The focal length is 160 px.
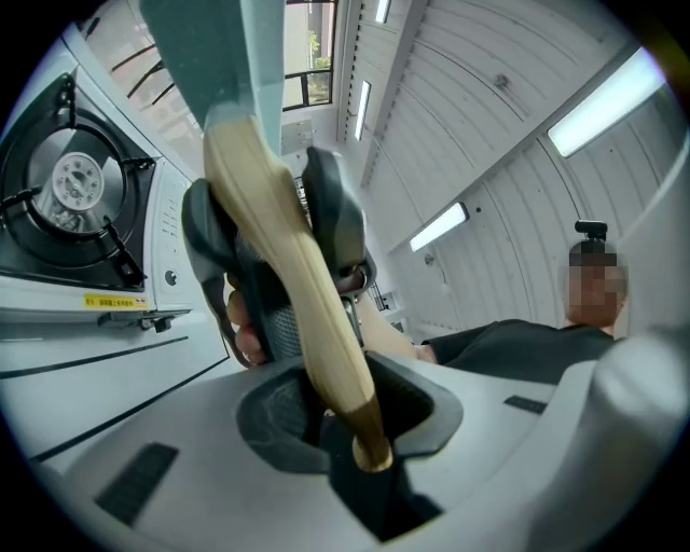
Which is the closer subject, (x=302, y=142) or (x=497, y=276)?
(x=497, y=276)

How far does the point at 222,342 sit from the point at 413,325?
11.497 ft

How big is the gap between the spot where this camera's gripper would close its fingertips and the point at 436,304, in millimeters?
2841

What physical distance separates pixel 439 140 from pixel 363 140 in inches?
67.83

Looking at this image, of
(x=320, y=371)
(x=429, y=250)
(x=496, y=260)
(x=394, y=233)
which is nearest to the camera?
(x=320, y=371)

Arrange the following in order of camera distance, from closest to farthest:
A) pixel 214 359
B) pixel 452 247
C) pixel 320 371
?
pixel 320 371, pixel 214 359, pixel 452 247

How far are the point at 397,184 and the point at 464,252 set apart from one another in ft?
5.140

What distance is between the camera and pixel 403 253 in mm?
2922

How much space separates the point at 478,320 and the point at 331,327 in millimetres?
2527

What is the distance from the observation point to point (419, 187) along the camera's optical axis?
2053 millimetres

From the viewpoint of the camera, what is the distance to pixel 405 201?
2.426 meters

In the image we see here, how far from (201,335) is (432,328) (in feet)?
10.508

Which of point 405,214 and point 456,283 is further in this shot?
point 405,214

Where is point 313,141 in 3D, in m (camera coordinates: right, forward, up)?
(-0.813, 3.345, 3.324)

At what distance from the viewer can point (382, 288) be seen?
341.7cm

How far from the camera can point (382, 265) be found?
347.6 cm

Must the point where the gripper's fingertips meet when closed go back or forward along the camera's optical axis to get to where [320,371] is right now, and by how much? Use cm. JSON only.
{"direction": "back", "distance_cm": 4.5}

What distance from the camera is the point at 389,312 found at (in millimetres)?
3317

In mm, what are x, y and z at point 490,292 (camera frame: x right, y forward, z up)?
(1697, 1545, -208)

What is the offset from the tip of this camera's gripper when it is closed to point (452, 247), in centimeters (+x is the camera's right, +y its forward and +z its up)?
(137.7, 177.8, 41.5)

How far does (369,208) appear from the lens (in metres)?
3.609

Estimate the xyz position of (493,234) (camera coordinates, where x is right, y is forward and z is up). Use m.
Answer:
(1.539, 1.333, 0.425)

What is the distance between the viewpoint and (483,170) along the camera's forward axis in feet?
3.408

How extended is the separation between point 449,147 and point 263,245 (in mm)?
2323

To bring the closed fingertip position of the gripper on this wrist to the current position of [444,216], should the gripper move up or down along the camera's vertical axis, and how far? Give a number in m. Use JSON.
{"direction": "up", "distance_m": 0.686}

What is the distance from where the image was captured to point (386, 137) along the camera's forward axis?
7.368 ft
